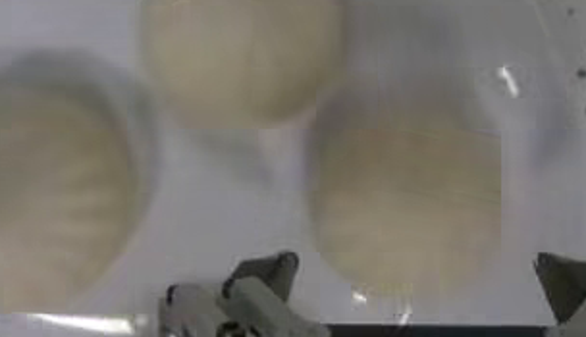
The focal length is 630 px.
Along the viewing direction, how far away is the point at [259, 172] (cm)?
26.9cm

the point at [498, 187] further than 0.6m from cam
no

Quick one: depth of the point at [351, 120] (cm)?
27.0cm

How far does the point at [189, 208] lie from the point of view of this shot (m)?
0.268m

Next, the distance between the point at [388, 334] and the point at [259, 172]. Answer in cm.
12.0cm

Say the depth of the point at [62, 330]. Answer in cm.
26.6cm

